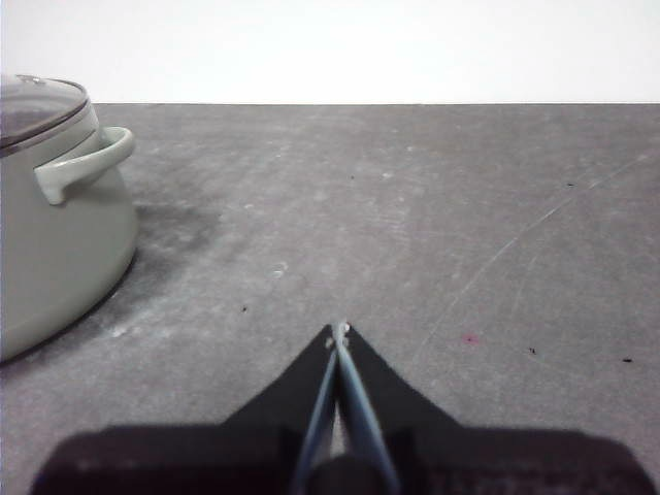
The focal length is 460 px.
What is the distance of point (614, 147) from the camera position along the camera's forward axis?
21.20 inches

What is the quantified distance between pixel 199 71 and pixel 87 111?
0.534 metres

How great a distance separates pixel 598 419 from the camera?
24.3 centimetres

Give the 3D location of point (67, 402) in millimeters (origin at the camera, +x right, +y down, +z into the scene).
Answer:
(-160, 93, 277)

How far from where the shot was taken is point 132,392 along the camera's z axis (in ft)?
0.918

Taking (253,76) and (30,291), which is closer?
(30,291)

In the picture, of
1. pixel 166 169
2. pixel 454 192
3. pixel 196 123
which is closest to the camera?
pixel 454 192

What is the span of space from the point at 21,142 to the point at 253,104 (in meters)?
0.576

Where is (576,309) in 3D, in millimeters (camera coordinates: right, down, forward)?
(160, 43, 313)

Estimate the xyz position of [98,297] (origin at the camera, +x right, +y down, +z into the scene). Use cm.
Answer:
(-17.0, 3.6, 33.1)

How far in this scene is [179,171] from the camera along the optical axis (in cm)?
56.9

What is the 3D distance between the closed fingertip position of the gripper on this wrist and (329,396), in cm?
3.0

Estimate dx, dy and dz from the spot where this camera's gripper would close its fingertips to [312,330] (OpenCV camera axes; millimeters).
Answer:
(-17, 31, 181)

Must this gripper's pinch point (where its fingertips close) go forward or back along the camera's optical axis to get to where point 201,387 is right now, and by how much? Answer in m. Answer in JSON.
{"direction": "forward", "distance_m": 0.146}

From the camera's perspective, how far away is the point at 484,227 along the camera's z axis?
1.345ft

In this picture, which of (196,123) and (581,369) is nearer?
(581,369)

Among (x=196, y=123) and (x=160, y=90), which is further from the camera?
(x=160, y=90)

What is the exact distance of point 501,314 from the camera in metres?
0.314

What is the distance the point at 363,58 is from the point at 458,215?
40.7 cm

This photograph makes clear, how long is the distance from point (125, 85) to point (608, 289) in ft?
2.774

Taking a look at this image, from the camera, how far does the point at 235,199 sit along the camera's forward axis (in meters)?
0.493

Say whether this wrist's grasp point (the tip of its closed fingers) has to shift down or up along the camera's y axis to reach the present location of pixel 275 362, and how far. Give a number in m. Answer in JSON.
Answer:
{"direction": "down", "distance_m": 0.047}

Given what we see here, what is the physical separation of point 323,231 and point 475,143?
26.6 centimetres

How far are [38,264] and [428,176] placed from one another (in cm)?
37.0

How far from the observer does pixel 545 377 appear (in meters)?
0.267

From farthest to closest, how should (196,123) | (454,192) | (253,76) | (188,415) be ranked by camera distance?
1. (253,76)
2. (196,123)
3. (454,192)
4. (188,415)

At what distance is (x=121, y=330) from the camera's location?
32.9 cm
